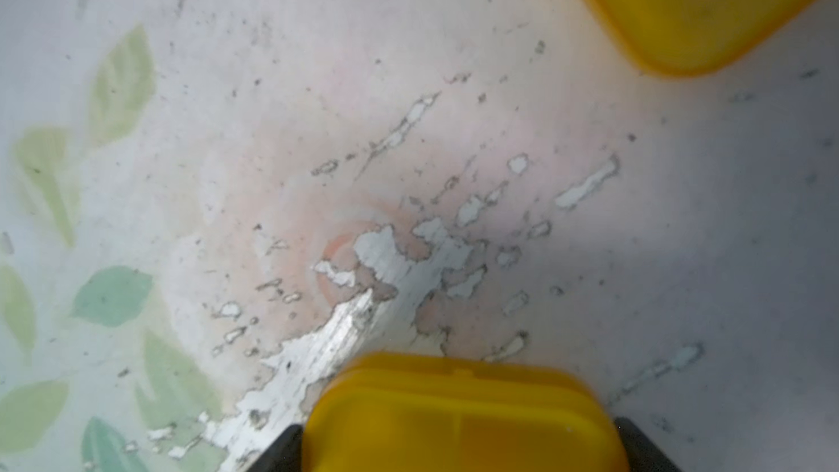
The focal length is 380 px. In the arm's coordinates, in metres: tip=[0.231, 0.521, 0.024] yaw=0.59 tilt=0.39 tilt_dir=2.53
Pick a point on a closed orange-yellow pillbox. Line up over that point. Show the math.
Closed orange-yellow pillbox: pixel (464, 455)
Going straight down, the gripper lands at: (448, 435)
Error right in the image ≈ 0.005 m
Error up in the image ≈ 0.007 m (measured in the arm's xy plane; from this camera angle, the point appears below the landing spot)
Image right, in the arm's axes = (cos(yaw), sin(yaw)) = (cos(0.59), sin(0.59)) = (0.831, 0.556)
Image up, in the arm's axes = (-sin(yaw), cos(yaw)) = (-0.556, 0.831)
Move = error right × image right + error up × image up = 0.005 × (0.831, 0.556) + 0.007 × (-0.556, 0.831) = (0.000, 0.009) m
Target = tip + move = (0.231, 0.521) + (0.000, 0.009) = (0.231, 0.530) m
Distance to move = √(0.000² + 0.009²) = 0.009 m
Lined up already (within 0.02 m)? 0.009 < 0.02, so yes
